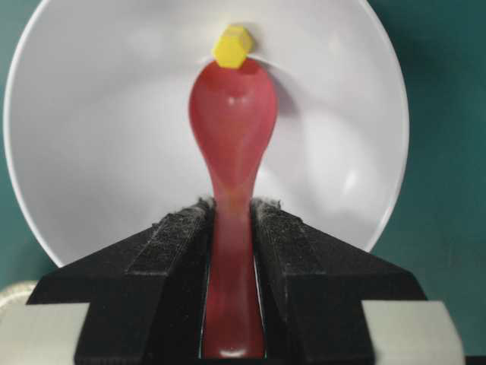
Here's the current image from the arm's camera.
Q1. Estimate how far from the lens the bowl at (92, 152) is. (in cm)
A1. 22.7 cm.

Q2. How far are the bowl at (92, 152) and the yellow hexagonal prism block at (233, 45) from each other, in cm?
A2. 8.1 cm.

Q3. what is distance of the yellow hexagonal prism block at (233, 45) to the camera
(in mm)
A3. 205 mm.

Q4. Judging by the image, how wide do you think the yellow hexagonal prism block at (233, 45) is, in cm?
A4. 1.4 cm.

